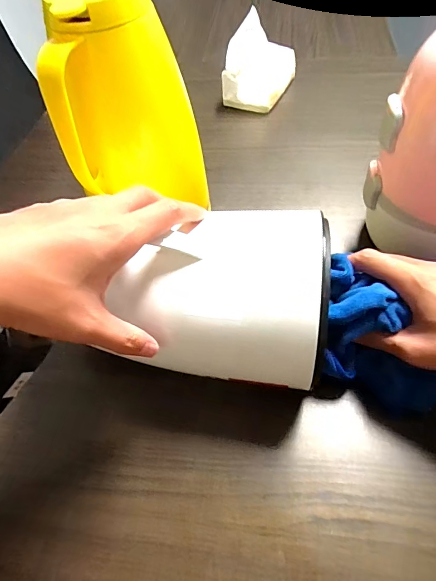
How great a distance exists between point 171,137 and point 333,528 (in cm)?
40.2

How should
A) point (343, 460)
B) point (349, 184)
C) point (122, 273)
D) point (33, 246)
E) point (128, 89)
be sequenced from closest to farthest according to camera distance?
point (33, 246) → point (122, 273) → point (343, 460) → point (128, 89) → point (349, 184)

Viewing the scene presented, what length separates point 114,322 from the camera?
24.7 centimetres

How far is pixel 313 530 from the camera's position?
0.958ft

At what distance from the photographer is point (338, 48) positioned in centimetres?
80.3

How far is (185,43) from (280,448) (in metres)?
0.91

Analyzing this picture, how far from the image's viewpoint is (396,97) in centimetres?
35.2

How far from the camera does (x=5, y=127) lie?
0.86 metres

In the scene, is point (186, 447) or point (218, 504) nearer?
point (218, 504)

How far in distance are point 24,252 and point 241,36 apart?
2.095 feet

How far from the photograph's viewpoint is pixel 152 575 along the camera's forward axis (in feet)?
0.94

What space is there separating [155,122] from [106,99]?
5.7 centimetres

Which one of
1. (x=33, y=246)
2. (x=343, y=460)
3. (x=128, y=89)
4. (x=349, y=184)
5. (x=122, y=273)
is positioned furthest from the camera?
(x=349, y=184)

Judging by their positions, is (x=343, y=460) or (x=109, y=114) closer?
(x=343, y=460)

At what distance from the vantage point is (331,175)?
0.55m

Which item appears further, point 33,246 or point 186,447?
point 186,447

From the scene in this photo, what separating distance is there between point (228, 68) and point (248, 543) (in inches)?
26.95

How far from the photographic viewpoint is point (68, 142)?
0.34m

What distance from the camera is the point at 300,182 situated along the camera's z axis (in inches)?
21.79

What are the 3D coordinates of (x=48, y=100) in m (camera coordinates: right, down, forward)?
(-0.144, -0.161, 0.315)

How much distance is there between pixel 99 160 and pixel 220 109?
39.4 cm

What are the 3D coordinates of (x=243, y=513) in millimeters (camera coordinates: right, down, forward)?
(21, 184, 305)

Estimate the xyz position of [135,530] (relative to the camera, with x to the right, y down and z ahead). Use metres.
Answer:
(-0.068, 0.198, 0.303)
